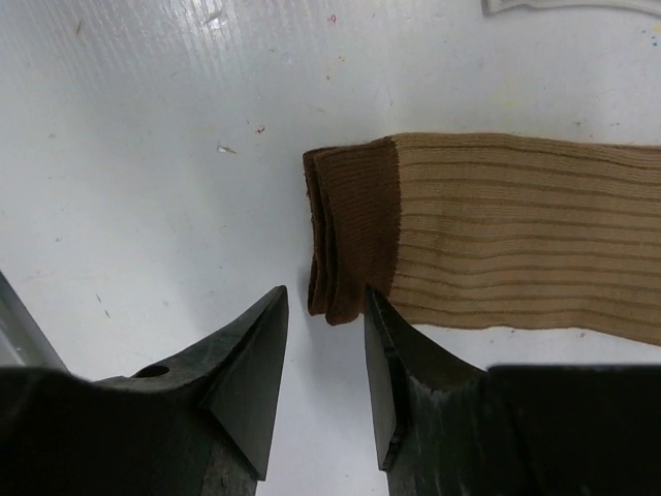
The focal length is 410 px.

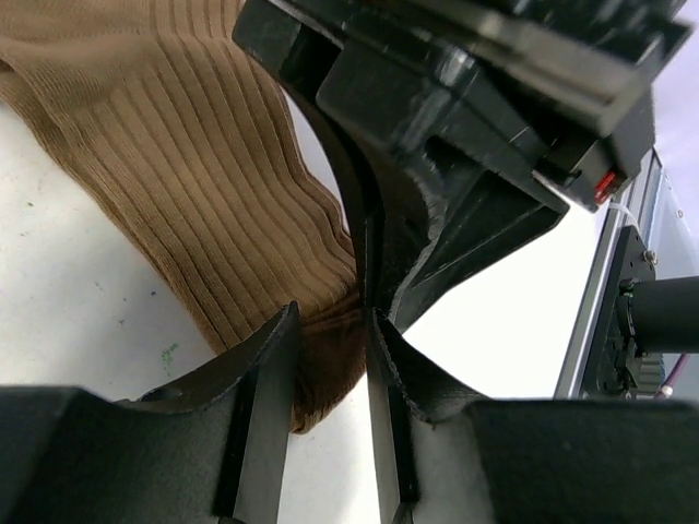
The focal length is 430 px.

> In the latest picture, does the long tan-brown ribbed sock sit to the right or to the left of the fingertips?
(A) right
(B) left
B
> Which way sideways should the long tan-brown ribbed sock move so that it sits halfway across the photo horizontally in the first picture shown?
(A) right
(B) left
B
